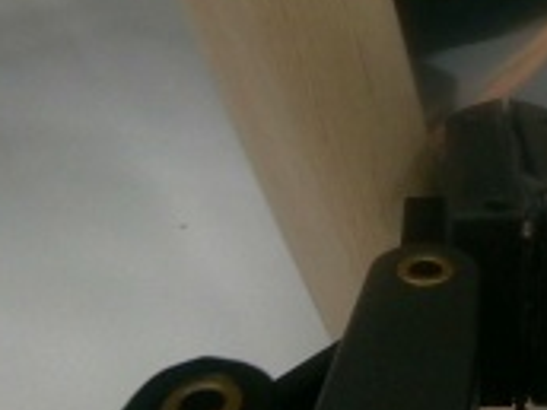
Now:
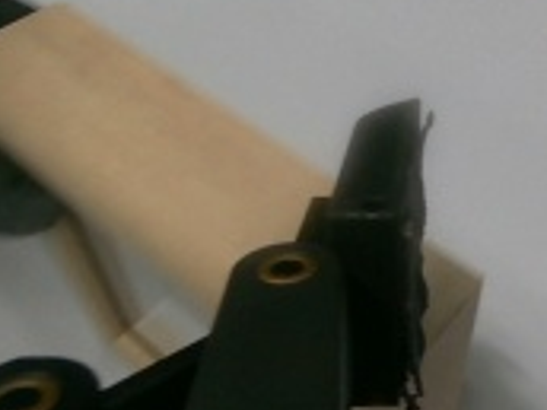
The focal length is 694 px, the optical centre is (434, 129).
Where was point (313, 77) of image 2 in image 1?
out of view
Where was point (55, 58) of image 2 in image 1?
moved
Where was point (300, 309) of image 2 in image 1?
on the gripper
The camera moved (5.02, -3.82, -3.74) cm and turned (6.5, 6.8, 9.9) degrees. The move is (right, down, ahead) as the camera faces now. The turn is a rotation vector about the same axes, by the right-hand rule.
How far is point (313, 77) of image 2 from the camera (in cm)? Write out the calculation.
In image 1: out of view, so can't triangulate
Depth ≈ 32.9 cm
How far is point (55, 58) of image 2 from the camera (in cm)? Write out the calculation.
In image 1: it moved, so can't triangulate
Depth ≈ 14.7 cm
